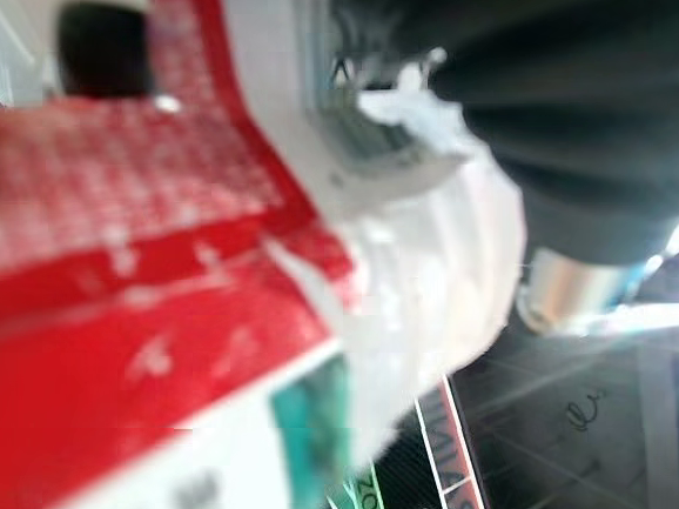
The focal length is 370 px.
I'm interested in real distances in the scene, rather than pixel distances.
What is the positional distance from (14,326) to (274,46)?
7.3 cm

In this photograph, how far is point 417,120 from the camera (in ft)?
0.346

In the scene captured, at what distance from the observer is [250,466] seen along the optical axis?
6.9 cm

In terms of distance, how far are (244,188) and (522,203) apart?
5.9 cm

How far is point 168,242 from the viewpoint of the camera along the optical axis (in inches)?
2.82

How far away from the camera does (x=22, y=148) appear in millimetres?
70

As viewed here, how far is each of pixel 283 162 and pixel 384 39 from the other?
3.2 centimetres

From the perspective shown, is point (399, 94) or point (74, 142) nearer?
point (74, 142)

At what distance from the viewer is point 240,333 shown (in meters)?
0.071

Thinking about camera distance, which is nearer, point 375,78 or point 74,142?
point 74,142

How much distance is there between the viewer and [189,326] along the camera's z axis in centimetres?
6.8

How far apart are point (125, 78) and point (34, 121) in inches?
0.77

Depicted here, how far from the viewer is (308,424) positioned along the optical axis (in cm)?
7.6

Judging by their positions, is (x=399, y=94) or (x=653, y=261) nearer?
(x=653, y=261)

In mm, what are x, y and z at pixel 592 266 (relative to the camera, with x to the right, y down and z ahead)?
(55, 3, 78)

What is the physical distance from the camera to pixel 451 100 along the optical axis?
6.9 cm

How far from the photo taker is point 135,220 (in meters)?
0.071

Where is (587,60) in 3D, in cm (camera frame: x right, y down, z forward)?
(3.4, -2.6, 5.1)

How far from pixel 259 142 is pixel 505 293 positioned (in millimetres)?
82

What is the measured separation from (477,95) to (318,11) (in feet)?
0.133

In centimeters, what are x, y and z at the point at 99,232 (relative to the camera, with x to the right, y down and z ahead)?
(-4.3, -0.4, 6.8)
